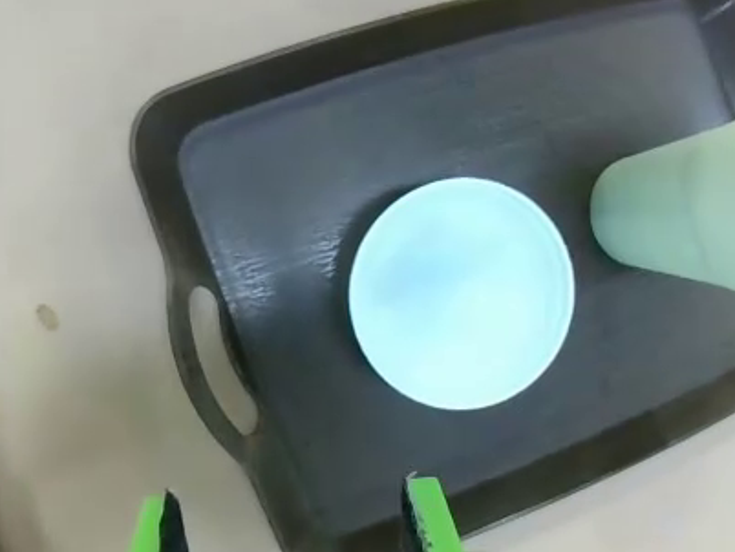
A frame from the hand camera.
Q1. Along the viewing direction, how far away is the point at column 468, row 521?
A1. Approximately 0.367m.

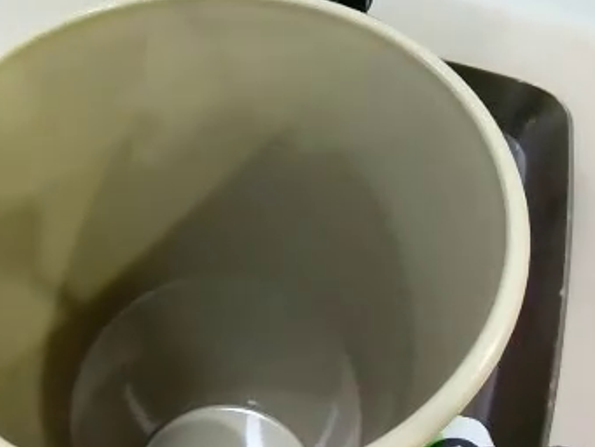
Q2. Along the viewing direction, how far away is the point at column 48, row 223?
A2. Approximately 0.121m.

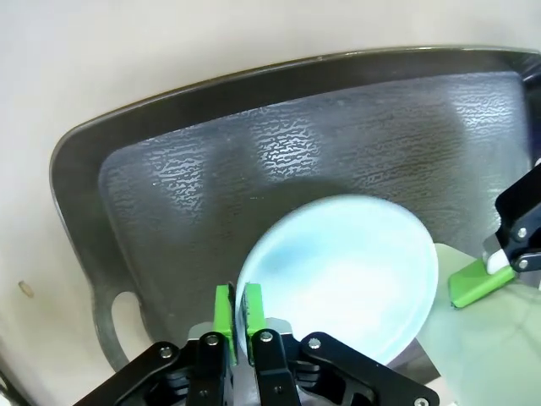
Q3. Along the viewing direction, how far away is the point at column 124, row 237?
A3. Approximately 0.177m.

